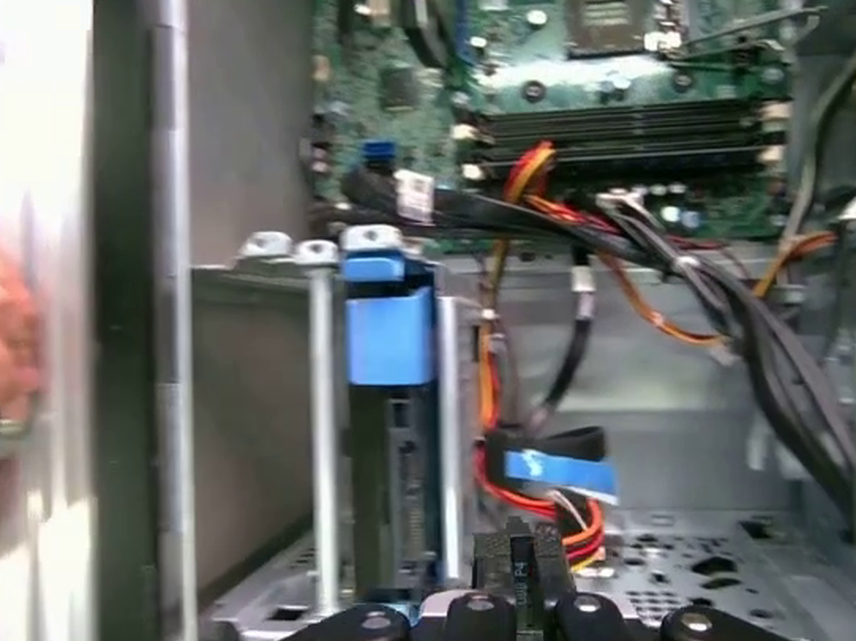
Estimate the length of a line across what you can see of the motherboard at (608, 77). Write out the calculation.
Physical span ≈ 24.5 cm
Endpoints: (313, 65), (787, 85)
Span in the image = √((787 - 313)² + (85 - 65)²) = 474 px
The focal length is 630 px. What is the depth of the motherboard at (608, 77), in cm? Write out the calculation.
Depth = focal length · physical span / span in the image = 630 · 24.5 / 474 = 32.6 cm
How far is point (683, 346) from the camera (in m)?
0.328
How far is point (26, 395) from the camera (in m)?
0.369
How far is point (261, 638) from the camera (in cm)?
19.0
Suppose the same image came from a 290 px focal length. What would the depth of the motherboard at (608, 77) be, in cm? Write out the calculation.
Depth = focal length · physical span / span in the image = 290 · 24.5 / 474 = 15.0 cm
